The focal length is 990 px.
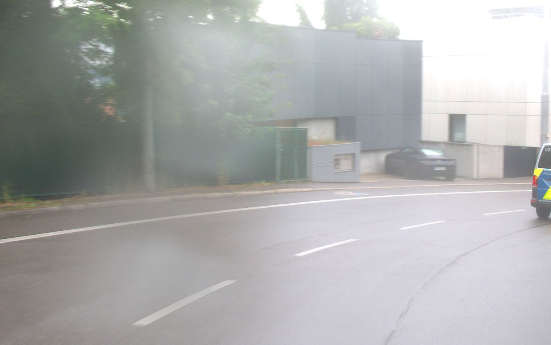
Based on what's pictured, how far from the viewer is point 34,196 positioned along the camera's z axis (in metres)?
21.4

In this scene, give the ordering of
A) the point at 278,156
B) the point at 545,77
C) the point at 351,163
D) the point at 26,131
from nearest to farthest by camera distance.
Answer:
the point at 26,131
the point at 278,156
the point at 351,163
the point at 545,77

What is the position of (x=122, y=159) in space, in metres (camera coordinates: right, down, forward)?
(-3.76, -0.31, 24.47)

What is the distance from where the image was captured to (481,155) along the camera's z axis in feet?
134

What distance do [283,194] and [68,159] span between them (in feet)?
24.3

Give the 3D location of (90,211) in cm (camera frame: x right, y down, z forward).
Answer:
(-373, 79, 2006)

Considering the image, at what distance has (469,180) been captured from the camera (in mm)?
38451

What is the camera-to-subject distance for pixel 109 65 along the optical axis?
28340 millimetres

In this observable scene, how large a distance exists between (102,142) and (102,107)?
3.03 metres

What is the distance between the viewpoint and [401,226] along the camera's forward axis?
20092 millimetres

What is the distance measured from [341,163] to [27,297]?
80.5ft

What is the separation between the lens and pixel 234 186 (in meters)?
28.6

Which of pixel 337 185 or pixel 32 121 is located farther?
pixel 337 185

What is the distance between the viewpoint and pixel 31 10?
2052 cm

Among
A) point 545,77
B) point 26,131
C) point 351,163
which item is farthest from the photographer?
point 545,77

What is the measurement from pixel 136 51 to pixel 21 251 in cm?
1111

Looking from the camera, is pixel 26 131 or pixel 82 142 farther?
pixel 82 142

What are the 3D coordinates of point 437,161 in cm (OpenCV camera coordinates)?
(627, -42, 3851)

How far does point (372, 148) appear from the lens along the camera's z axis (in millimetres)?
41596

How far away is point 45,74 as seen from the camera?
2091cm

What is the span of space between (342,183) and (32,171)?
13.7 m

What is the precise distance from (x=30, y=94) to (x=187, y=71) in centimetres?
486

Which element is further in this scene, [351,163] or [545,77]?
[545,77]
